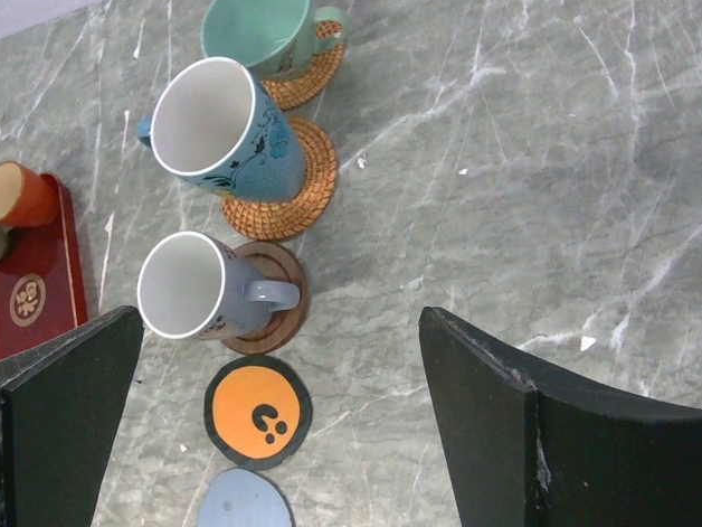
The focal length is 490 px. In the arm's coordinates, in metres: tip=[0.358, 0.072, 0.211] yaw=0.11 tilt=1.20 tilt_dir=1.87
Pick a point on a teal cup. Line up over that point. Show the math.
Teal cup: at (258, 29)
Where the gripper would land: (425, 362)
Error right in the image ~ -0.110 m
Error up in the image ~ 0.275 m
Image right, in the arm's axes = (cos(yaw), sin(yaw)) = (cos(0.11), sin(0.11)) = (0.994, 0.110)
Image up, in the arm's axes = (-sin(yaw), cos(yaw)) = (-0.110, 0.994)
Move = error right * image right + error up * image up = -0.110 * (0.994, 0.110) + 0.275 * (-0.110, 0.994) = (-0.140, 0.261) m
Target = tip + move = (0.358, 0.072) + (-0.140, 0.261) = (0.218, 0.333) m
Length of the move = sqrt((-0.140)**2 + 0.261**2) = 0.296 m
Lined up before moving (within 0.02 m)? 0.296 >= 0.02, so no
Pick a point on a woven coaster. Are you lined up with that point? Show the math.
Woven coaster: at (267, 222)
Where the gripper would land: (425, 362)
Error right in the image ~ -0.116 m
Error up in the image ~ 0.113 m
Image right, in the arm's axes = (cos(yaw), sin(yaw)) = (cos(0.11), sin(0.11)) = (0.994, 0.110)
Image up, in the arm's axes = (-sin(yaw), cos(yaw)) = (-0.110, 0.994)
Move = error right * image right + error up * image up = -0.116 * (0.994, 0.110) + 0.113 * (-0.110, 0.994) = (-0.128, 0.100) m
Target = tip + move = (0.358, 0.072) + (-0.128, 0.100) = (0.230, 0.172) m
Length of the move = sqrt((-0.128)**2 + 0.100**2) = 0.162 m
Lined up (within 0.02 m)? 0.162 >= 0.02, so no
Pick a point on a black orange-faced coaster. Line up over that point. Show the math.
Black orange-faced coaster: at (258, 404)
Where the gripper would land: (425, 362)
Error right in the image ~ -0.126 m
Error up in the image ~ -0.027 m
Image right, in the arm's axes = (cos(yaw), sin(yaw)) = (cos(0.11), sin(0.11)) = (0.994, 0.110)
Image up, in the arm's axes = (-sin(yaw), cos(yaw)) = (-0.110, 0.994)
Move = error right * image right + error up * image up = -0.126 * (0.994, 0.110) + (-0.027) * (-0.110, 0.994) = (-0.122, -0.041) m
Target = tip + move = (0.358, 0.072) + (-0.122, -0.041) = (0.236, 0.031) m
Length of the move = sqrt((-0.122)**2 + (-0.041)**2) = 0.129 m
Lined up before moving (within 0.02 m)? 0.129 >= 0.02, so no
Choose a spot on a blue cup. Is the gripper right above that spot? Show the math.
Blue cup: at (218, 135)
Where the gripper would land: (425, 362)
Error right in the image ~ -0.122 m
Error up in the image ~ 0.160 m
Image right, in the arm's axes = (cos(yaw), sin(yaw)) = (cos(0.11), sin(0.11)) = (0.994, 0.110)
Image up, in the arm's axes = (-sin(yaw), cos(yaw)) = (-0.110, 0.994)
Move = error right * image right + error up * image up = -0.122 * (0.994, 0.110) + 0.160 * (-0.110, 0.994) = (-0.139, 0.146) m
Target = tip + move = (0.358, 0.072) + (-0.139, 0.146) = (0.219, 0.218) m
Length of the move = sqrt((-0.139)**2 + 0.146**2) = 0.202 m
Lined up (within 0.02 m)? 0.202 >= 0.02, so no
